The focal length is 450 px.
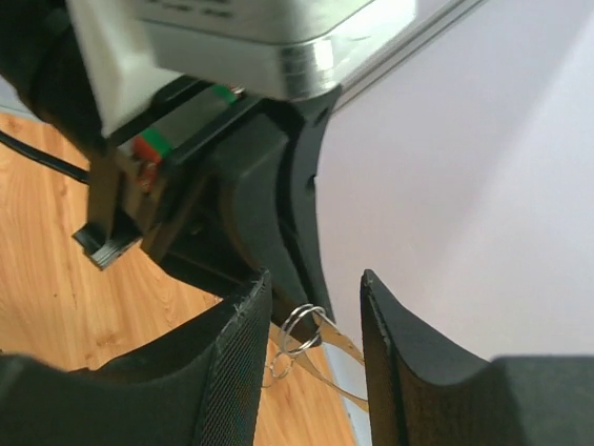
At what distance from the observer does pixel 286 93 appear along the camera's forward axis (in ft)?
0.236

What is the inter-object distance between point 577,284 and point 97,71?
732mm

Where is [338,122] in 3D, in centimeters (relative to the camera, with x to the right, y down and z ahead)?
(8.7, -20.9, 93.5)

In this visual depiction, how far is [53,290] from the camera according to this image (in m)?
0.557

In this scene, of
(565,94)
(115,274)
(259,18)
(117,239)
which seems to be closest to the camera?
(259,18)

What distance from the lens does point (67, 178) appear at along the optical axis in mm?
647

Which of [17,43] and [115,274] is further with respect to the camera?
[115,274]

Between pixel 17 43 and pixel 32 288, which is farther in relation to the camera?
pixel 32 288

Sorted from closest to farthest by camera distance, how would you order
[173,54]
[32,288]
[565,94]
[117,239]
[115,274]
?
[173,54]
[117,239]
[32,288]
[115,274]
[565,94]

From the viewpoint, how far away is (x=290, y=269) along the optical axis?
169 millimetres

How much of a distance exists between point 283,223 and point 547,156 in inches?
26.53

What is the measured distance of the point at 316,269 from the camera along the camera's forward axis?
0.181 metres

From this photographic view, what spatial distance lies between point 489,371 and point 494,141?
31.30 inches

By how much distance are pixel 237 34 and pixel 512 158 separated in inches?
29.58

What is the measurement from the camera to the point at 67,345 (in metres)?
0.538

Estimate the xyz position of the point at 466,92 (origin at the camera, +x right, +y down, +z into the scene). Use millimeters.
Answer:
(303, -234, 781)

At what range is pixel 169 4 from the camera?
0.080 metres

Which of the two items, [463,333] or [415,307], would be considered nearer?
[463,333]

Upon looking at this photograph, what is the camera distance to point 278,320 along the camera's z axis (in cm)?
18.5

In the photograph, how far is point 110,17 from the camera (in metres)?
0.087

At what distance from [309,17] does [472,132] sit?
0.778m

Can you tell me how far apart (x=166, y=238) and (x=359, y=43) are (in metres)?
0.108

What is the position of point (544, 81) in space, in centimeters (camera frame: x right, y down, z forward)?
(40.3, -23.1, 70.0)
